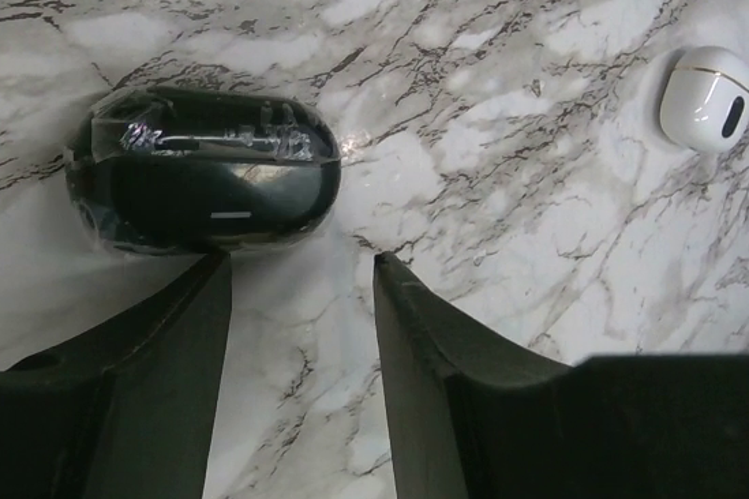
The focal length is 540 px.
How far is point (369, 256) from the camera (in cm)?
18.1
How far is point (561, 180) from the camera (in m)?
0.224
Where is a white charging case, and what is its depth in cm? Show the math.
Location: (707, 107)
Opposite edges: (691, 148), (727, 51)
Span in pixels = √((727 - 691)² + (148 - 51)²) = 103 px
Physical span ≈ 4.4 cm
Distance from the camera = focal length · physical span / span in pixels = 540 · 4.4 / 103 = 23.1 cm
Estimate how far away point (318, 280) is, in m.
0.172
